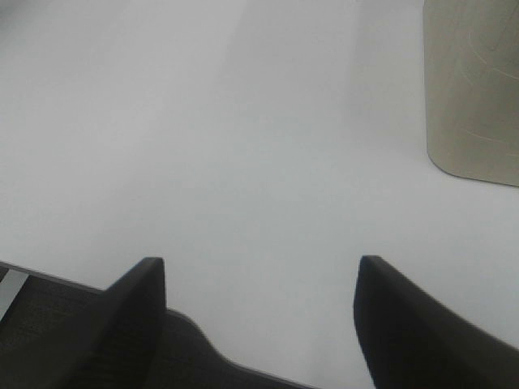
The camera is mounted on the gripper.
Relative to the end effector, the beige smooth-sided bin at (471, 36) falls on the right.
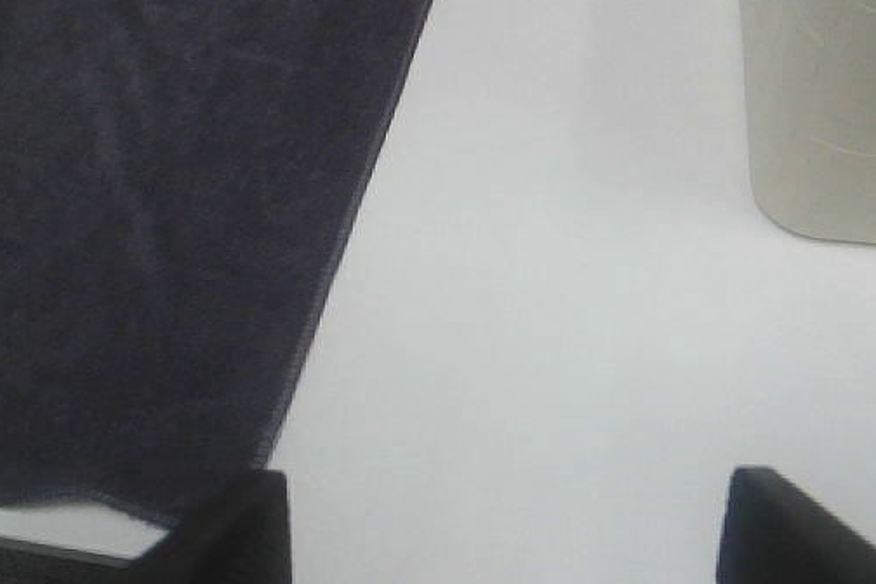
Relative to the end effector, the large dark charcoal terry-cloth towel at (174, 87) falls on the left.
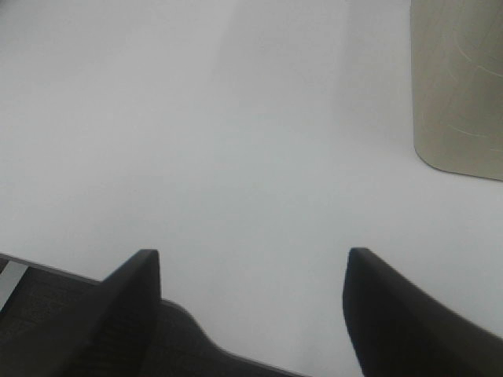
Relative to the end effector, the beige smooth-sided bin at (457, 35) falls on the right.
